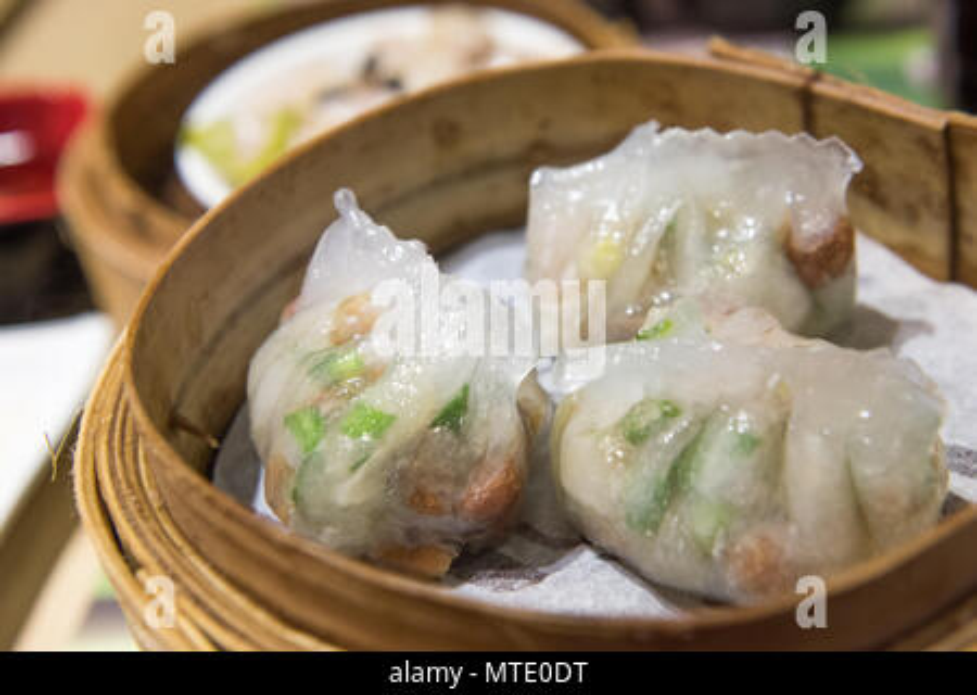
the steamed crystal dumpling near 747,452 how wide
0.058 metres.

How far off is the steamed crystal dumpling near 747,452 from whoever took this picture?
0.249 metres.

